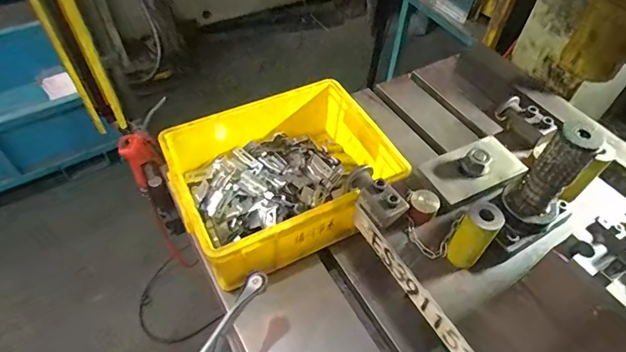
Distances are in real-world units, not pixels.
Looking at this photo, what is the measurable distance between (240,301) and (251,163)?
1.044 feet

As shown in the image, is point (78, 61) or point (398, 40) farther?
point (398, 40)

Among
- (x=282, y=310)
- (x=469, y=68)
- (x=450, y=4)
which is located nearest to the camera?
(x=282, y=310)

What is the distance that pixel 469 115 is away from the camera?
0.93 metres

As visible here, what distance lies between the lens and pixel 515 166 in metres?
0.62

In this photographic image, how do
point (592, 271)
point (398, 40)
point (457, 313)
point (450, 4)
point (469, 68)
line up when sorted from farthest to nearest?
point (398, 40) > point (450, 4) > point (469, 68) > point (457, 313) > point (592, 271)

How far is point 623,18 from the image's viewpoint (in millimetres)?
262

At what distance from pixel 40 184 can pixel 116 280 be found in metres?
0.68

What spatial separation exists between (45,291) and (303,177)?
5.087 feet

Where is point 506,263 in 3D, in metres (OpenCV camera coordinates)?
(0.260, 0.117, 0.541)

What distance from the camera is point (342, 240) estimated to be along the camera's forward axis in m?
0.70

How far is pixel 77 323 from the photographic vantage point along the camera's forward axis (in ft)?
5.57

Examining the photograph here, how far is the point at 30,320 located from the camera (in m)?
1.67

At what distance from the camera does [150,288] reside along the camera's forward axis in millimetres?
1710

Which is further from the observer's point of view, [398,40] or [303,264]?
[398,40]

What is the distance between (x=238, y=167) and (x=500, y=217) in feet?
1.44

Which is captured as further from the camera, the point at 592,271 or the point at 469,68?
the point at 469,68

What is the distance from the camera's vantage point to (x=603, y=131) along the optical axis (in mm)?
790

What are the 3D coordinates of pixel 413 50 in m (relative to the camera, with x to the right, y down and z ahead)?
(0.545, -0.680, 2.184)

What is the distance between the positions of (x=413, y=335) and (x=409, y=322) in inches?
0.73

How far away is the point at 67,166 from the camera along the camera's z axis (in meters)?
1.98

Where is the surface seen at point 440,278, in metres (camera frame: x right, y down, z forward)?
(0.163, 0.131, 0.517)

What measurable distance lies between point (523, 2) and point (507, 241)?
0.85 meters
